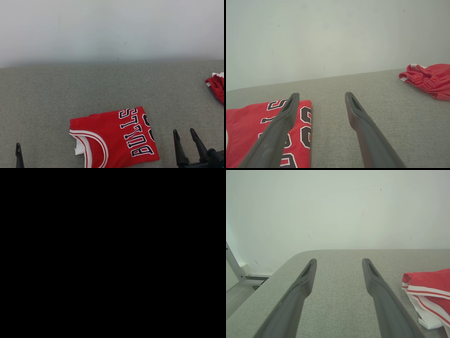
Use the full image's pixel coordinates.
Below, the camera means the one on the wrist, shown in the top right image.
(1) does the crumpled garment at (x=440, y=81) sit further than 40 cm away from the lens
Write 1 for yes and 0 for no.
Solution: 0
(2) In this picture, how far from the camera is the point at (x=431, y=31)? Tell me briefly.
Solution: Approximately 56.8 cm.
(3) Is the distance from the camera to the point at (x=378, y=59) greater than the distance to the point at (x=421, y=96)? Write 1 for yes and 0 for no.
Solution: 1
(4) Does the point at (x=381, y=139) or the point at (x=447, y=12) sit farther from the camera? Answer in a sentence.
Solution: The point at (x=447, y=12) sits farther back.
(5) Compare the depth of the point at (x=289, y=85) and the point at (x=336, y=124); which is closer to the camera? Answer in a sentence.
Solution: That would be the point at (x=336, y=124).
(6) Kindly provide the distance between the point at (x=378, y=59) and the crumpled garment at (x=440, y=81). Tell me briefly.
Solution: About 37.2 cm apart.
